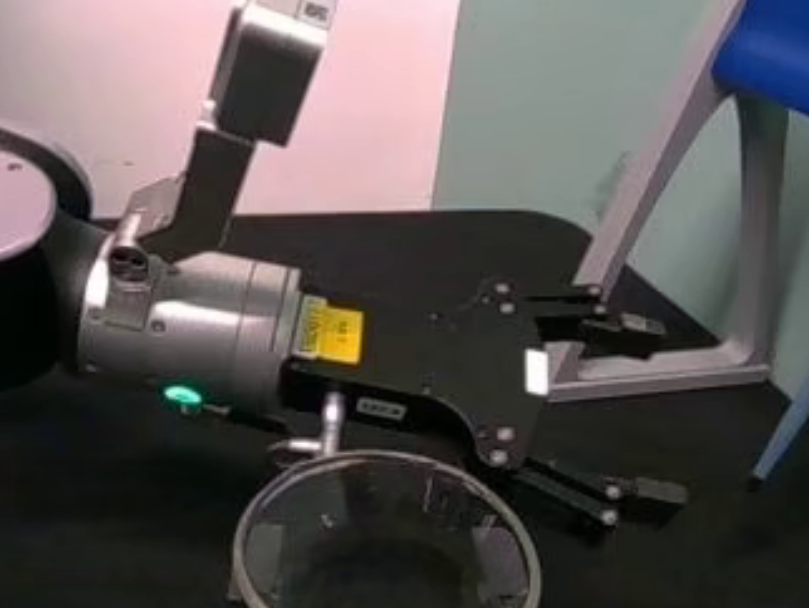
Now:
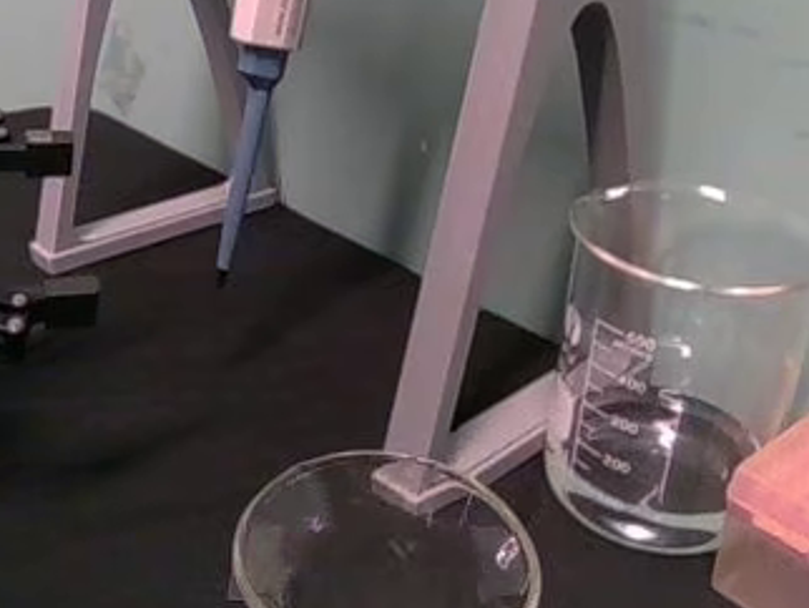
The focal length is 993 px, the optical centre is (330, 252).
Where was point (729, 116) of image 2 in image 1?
out of view
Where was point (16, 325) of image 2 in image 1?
[610, 518]
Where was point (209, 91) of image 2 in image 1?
[725, 254]
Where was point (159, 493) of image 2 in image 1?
out of view
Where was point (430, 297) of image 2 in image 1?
out of view
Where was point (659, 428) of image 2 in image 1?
out of view
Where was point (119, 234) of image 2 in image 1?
[613, 379]
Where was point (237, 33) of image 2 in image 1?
out of view
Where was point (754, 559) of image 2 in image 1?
out of view
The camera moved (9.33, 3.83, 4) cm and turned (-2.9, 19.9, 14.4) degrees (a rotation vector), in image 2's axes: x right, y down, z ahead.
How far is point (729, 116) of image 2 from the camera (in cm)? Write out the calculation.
Same point in image 1: out of view, so can't triangulate
Depth ≈ 40.4 cm
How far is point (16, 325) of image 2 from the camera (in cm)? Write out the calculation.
Same point in image 1: (610, 518)
Lens distortion: small
With the camera's turn undone = (610, 518) rotated by (2.9, -19.9, -14.4) degrees = (308, 423)
Parallax in x = 308 - 16 = 292 px
Pixels from centre = 308 - 330 = -22 px
Depth = (focal length * move right - pixels from centre * move ahead) / parallax = (993 * 9.33 - (-22) * 4) / 292 = (9264.69 - (-88)) / 292 = 9352.69 / 292 = 32.0 cm
